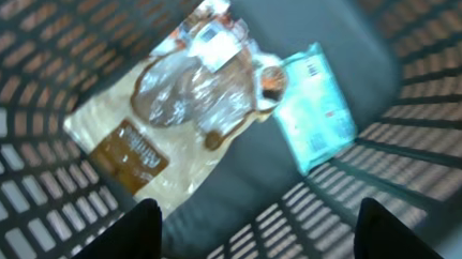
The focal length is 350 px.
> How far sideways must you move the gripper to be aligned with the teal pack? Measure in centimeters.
right: 6.6 cm
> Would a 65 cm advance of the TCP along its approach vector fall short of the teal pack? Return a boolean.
false
